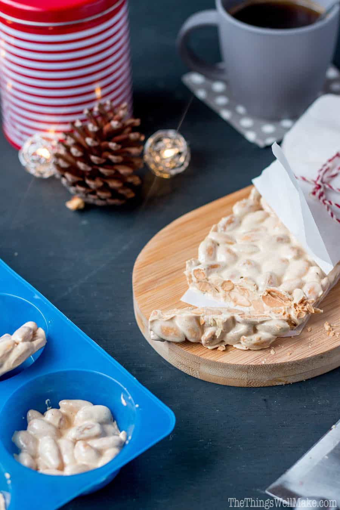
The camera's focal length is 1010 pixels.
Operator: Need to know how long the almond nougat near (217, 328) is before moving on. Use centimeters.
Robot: Around 8.9 centimeters long.
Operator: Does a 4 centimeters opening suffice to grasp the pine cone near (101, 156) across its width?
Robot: no
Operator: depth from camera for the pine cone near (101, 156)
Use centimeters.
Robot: Depth: 74.0 centimeters.
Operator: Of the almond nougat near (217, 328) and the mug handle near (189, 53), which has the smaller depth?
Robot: Should be the almond nougat.
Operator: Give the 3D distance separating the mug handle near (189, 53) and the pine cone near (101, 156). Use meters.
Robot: Straight line: 0.153 meters.
